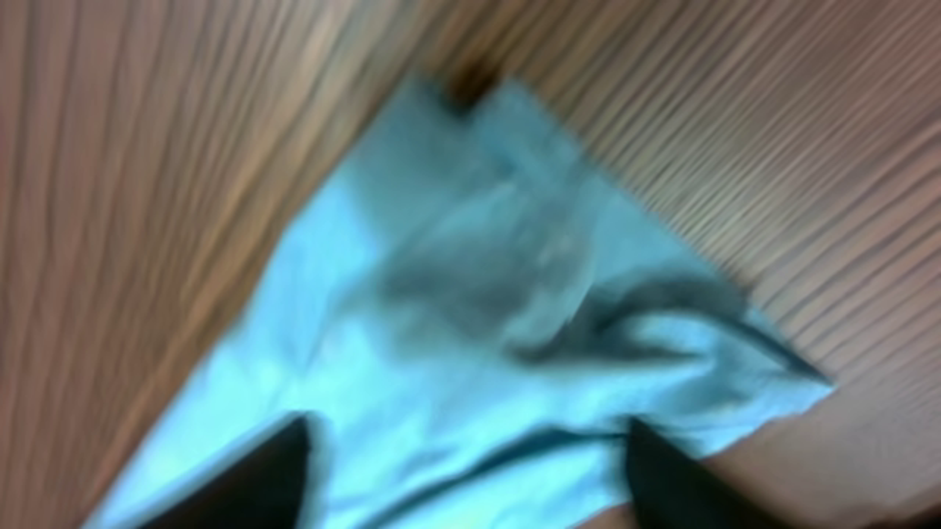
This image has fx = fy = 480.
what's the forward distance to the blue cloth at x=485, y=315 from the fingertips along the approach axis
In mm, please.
87 mm
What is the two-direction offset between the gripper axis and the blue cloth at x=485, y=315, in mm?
7 mm right, 23 mm down
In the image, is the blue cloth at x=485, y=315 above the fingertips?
yes
